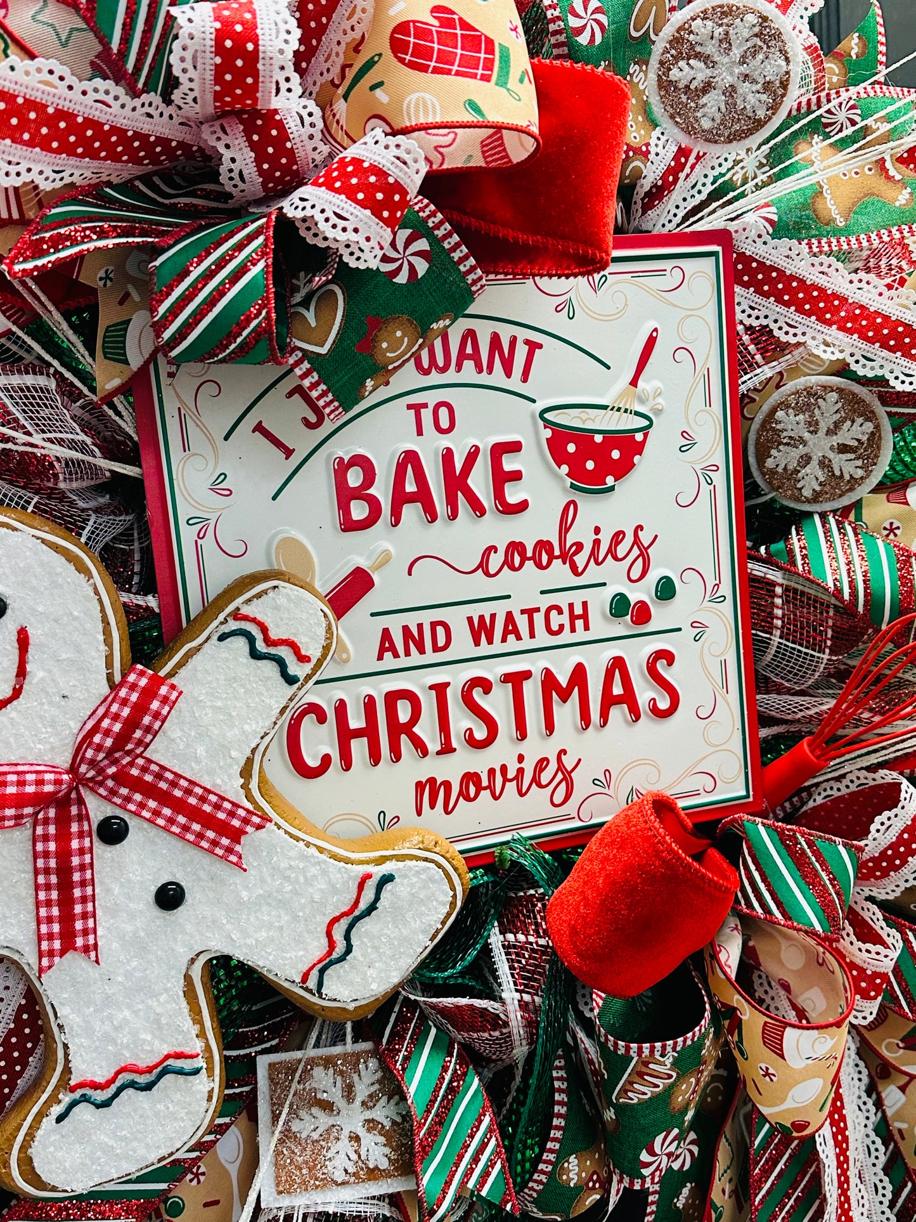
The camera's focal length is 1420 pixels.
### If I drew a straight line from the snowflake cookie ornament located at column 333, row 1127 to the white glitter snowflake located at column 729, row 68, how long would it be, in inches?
19.2 inches

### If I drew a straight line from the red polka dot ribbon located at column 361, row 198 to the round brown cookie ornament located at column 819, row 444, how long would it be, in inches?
10.2 inches

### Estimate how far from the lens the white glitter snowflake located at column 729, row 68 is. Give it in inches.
24.2 inches

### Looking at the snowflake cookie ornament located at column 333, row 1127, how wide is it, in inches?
2.6 inches

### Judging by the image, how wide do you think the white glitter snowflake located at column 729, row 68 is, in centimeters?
4.6 centimeters

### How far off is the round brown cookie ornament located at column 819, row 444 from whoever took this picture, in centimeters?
65.9 centimeters

